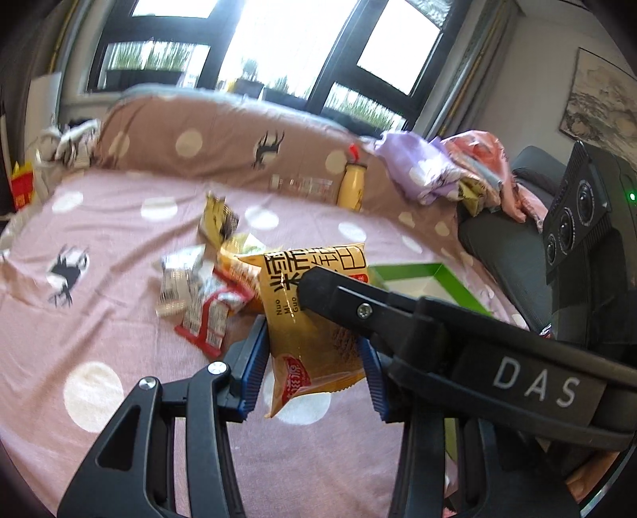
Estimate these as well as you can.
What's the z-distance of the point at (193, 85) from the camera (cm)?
84.7 cm
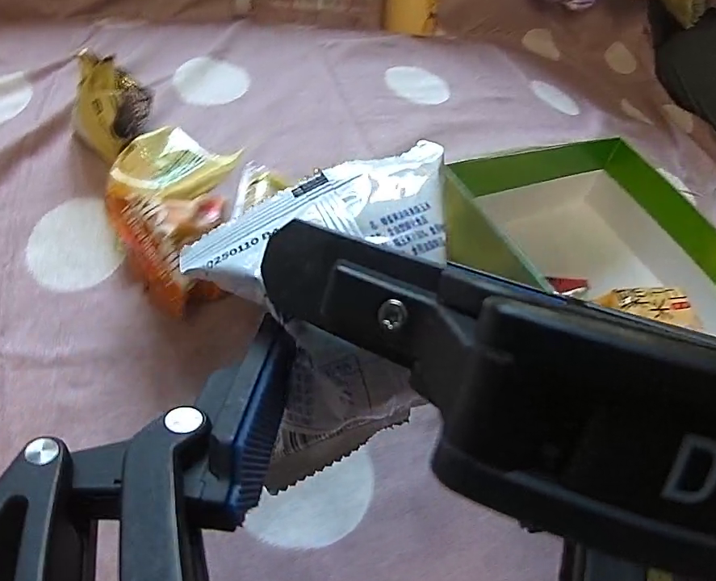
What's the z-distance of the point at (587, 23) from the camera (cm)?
66.5 cm
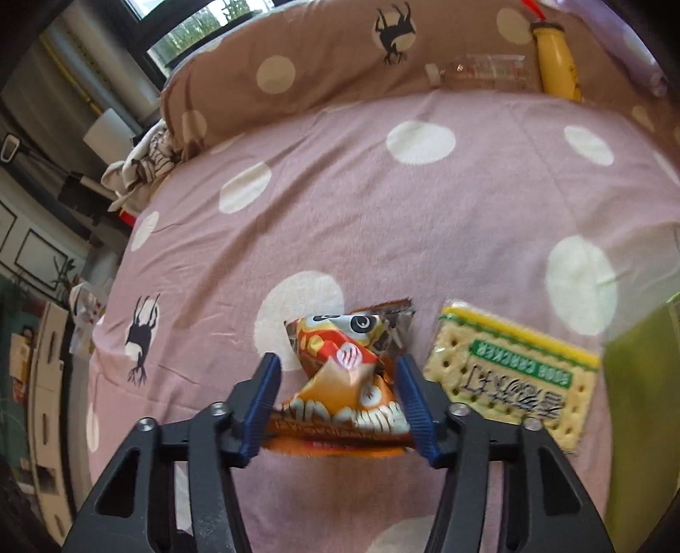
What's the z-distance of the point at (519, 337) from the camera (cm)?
10.7 cm
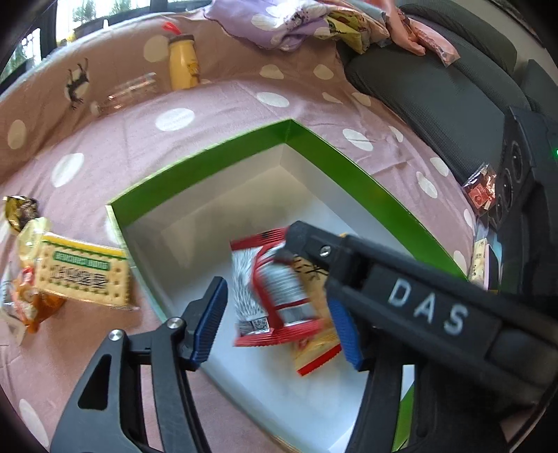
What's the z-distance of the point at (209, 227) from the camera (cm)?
20.5 cm
